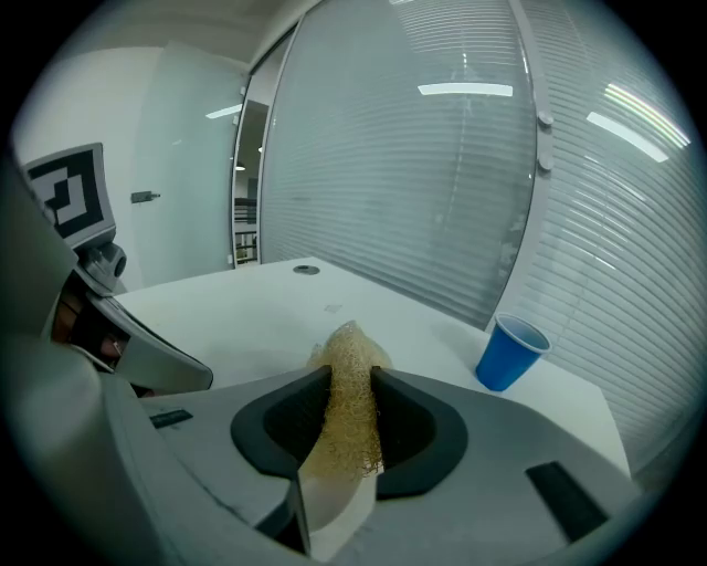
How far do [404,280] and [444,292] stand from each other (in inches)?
3.92

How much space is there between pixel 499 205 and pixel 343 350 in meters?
0.37

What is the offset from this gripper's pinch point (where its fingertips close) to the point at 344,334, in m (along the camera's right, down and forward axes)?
(-0.001, -0.016, 0.004)

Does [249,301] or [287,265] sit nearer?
[249,301]

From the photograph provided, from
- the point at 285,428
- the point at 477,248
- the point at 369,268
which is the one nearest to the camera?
the point at 285,428

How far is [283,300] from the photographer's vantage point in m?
0.27

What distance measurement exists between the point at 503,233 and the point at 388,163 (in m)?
0.31

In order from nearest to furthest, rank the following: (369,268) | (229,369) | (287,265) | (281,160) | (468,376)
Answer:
1. (229,369)
2. (468,376)
3. (287,265)
4. (369,268)
5. (281,160)

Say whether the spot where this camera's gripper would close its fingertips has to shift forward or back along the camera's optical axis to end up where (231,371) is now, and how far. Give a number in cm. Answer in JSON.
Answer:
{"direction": "forward", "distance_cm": 2.3}

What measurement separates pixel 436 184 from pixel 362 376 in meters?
0.39

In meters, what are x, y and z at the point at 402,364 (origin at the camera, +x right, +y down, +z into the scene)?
(0.055, 0.097, 0.179)

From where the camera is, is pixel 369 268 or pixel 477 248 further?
pixel 369 268

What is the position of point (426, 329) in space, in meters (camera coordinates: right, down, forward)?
(0.113, 0.077, 0.245)

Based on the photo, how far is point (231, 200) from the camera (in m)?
1.32

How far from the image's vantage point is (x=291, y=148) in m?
0.57

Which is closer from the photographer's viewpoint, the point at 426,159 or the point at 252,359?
the point at 252,359

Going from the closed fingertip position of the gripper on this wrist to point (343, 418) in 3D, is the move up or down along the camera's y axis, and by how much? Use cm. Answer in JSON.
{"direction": "down", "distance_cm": 2.6}

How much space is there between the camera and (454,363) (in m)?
0.18

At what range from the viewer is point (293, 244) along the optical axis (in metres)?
0.67

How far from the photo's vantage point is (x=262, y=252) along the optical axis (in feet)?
2.93

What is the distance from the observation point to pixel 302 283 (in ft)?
1.10

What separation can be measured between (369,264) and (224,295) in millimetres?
349

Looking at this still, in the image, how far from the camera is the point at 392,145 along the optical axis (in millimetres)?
340

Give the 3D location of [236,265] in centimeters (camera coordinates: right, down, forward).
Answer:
(-129.1, -16.4, 159.6)

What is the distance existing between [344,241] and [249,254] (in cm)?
252.5

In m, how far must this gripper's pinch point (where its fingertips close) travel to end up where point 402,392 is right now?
0.05

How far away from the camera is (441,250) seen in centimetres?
33.7
